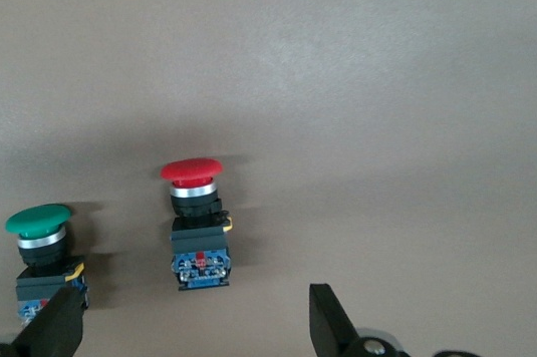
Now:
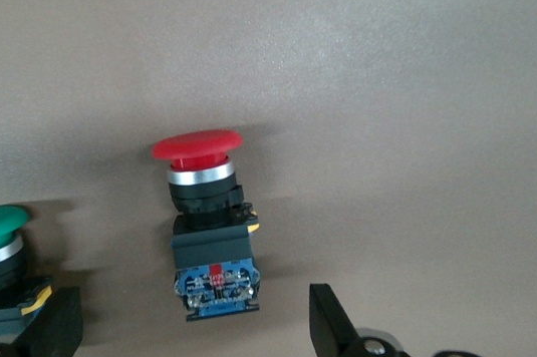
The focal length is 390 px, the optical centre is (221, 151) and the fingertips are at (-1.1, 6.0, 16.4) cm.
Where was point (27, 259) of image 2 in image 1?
[68, 243]
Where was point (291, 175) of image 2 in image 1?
[258, 192]
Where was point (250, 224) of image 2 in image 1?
[225, 225]
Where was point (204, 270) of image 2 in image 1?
[192, 256]
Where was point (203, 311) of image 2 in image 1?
[190, 284]
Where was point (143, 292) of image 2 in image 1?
[149, 269]
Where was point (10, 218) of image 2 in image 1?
[58, 214]
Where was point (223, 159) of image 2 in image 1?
[209, 181]
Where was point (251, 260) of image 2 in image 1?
[225, 250]
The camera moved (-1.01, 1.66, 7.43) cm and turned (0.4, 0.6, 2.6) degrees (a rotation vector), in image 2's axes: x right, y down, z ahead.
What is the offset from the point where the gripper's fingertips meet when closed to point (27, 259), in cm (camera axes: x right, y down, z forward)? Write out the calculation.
In image 1: (68, 243)
Lens distortion: small
With the camera's turn undone = (68, 243) rotated by (-0.4, -0.6, -2.6) degrees = (67, 253)
Shift in x = 67 - 27 = 40 px
Pixels from centre = 67 - 221 = -154 px
Depth = (focal length · move right - pixels from centre · move ahead) / shift = (390 · (-1.01) - (-154) · 7.43) / 40 = (-393.9 - (-1144.22)) / 40 = 750.32 / 40 = 18.8 cm
Right of the camera = (x - centre x) · depth / focal length = (27 - 221) · 18.8 / 390 = -9.4 cm
Down from the camera = (y - centre y) · depth / focal length = (259 - 151) · 18.8 / 390 = 5.2 cm
From the fingertips = (right, down, depth) - fingertips = (-9.4, 5.2, 18.8) - (-1.1, 6.0, 16.4) = (-8.3, -0.8, 2.4) cm
Between the fingers? no
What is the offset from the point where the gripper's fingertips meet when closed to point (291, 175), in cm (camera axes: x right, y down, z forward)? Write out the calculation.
In image 1: (258, 192)
Lens distortion: small
With the camera's turn undone = (258, 192) rotated by (-0.4, -0.6, -2.6) degrees = (256, 193)
Shift in x = 256 - 291 = -35 px
Pixels from centre = 256 - 221 = 35 px
Depth = (focal length · move right - pixels from centre · move ahead) / shift = (390 · (-1.01) - 35 · 7.43) / (-35) = (-393.9 - 260.05) / (-35) = -653.95 / (-35) = 18.7 cm
Right of the camera = (x - centre x) · depth / focal length = (291 - 221) · 18.7 / 390 = 3.4 cm
Down from the camera = (y - centre y) · depth / focal length = (175 - 151) · 18.7 / 390 = 1.2 cm
From the fingertips = (right, down, depth) - fingertips = (3.4, 1.2, 18.7) - (-1.1, 6.0, 16.4) = (4.5, -4.8, 2.3) cm
Between the fingers? no
